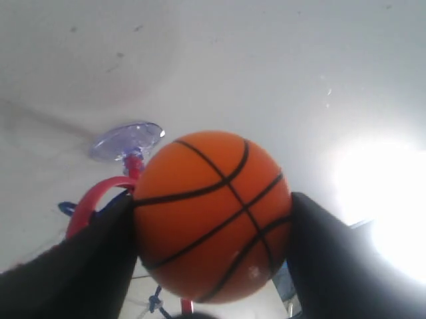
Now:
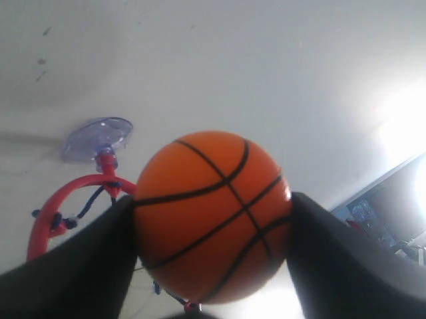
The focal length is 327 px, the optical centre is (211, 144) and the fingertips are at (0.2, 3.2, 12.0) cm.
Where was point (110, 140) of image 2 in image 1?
[141, 144]
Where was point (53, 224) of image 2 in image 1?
[89, 222]
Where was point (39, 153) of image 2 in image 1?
[71, 143]
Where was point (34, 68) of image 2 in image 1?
[110, 60]
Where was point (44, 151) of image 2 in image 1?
[76, 142]
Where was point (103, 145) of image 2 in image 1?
[134, 149]
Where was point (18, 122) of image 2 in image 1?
[68, 109]
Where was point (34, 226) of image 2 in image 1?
[71, 223]
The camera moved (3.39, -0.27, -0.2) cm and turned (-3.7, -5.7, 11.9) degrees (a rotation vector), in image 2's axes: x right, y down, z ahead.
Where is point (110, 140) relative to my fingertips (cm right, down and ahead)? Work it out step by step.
In image 1: (141, 144)
Lens distortion: small
Without the rotation = (141, 144) rotated by (3.7, 5.7, -11.9) degrees = (173, 134)
Disparity in x = 173 − 110 = 63 px
Pixels from centre = 173 − 211 = -38 px
Depth = (focal length × move right − pixels from centre × move ahead) ÷ disparity = (327 × 3.39 − (-38) × (-0.2)) ÷ 63 = (1108.53 − 7.6) ÷ 63 = 1100.93 ÷ 63 = 17.5 cm
Right of the camera = (x − centre x) × depth ÷ focal length = (110 − 211) × 17.5 ÷ 327 = -5.4 cm
Down from the camera = (y − centre y) × depth ÷ focal length = (140 − 144) × 17.5 ÷ 327 = -0.2 cm
Offset = (right, down, depth) − fingertips = (-5.4, -0.2, 17.5) − (0.2, 3.2, 12.0) = (-5.6, -3.4, 5.5) cm
Between the fingers? no
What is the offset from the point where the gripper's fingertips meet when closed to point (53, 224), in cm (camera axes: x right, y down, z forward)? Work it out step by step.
In image 1: (89, 222)
Lens distortion: small
Without the rotation = (89, 222) rotated by (3.7, 5.7, -11.9) degrees = (142, 217)
Disparity in x = 142 − 53 = 89 px
Pixels from centre = 142 − 211 = -69 px
Depth = (focal length × move right − pixels from centre × move ahead) ÷ disparity = (327 × 3.39 − (-69) × (-0.2)) ÷ 89 = (1108.53 − 13.8) ÷ 89 = 1094.73 ÷ 89 = 12.3 cm
Right of the camera = (x − centre x) × depth ÷ focal length = (53 − 211) × 12.3 ÷ 327 = -5.9 cm
Down from the camera = (y − centre y) × depth ÷ focal length = (224 − 144) × 12.3 ÷ 327 = 3.0 cm
Offset = (right, down, depth) − fingertips = (-5.9, 3.0, 12.3) − (0.2, 3.2, 12.0) = (-6.1, -0.2, 0.3) cm
Between the fingers? no
